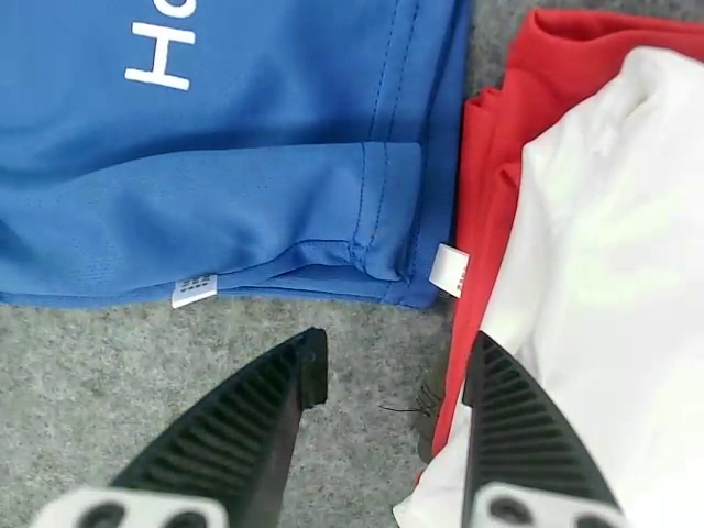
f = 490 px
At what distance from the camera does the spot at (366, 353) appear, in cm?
Roughly 19.9 cm.
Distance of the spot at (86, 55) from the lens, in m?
Somewhere near 0.158 m.
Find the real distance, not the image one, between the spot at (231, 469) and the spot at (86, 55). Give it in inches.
Around 5.6 in, point to point.
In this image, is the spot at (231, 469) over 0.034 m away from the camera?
Yes.
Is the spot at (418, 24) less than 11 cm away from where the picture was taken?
No.
